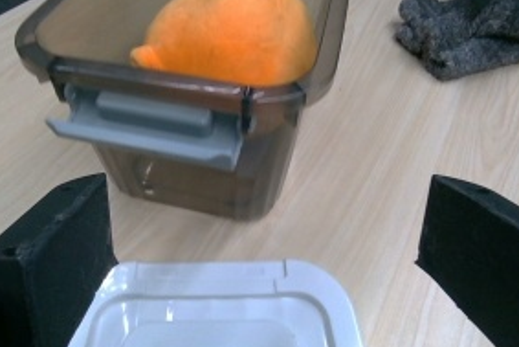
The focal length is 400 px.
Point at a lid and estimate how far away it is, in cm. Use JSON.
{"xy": [230, 324], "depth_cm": 22.8}
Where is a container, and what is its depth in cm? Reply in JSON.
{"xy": [191, 136], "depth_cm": 18.7}
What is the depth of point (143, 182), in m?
0.27
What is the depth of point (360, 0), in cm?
48.4
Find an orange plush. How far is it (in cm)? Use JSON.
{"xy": [231, 30], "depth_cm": 25.6}
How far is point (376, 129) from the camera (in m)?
0.34
